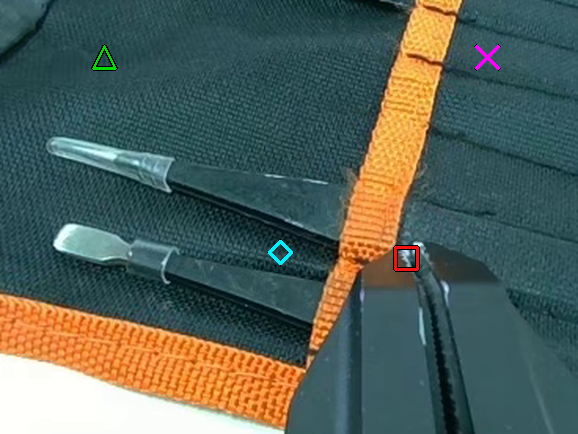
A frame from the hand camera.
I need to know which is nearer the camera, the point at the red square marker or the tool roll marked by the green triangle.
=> That's the point at the red square marker.
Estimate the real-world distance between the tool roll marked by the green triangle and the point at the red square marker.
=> Around 80 mm.
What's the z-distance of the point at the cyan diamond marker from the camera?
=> Its depth is about 108 mm.
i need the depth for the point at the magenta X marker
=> About 128 mm.
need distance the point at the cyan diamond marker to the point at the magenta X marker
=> That's roughly 62 mm.
